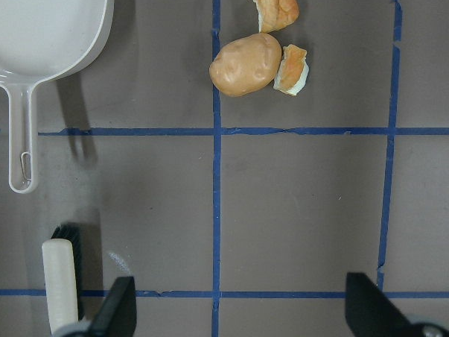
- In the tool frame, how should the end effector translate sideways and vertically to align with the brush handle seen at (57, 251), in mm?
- 212 mm to the left; 94 mm down
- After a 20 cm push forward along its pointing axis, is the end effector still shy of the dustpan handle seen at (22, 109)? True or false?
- true
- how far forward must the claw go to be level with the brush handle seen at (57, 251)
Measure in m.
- 0.275 m
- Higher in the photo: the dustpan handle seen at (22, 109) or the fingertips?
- the dustpan handle seen at (22, 109)
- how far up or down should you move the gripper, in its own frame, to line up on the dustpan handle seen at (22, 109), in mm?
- 86 mm up
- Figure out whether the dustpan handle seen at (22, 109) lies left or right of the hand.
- left
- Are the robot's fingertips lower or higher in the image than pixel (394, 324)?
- higher
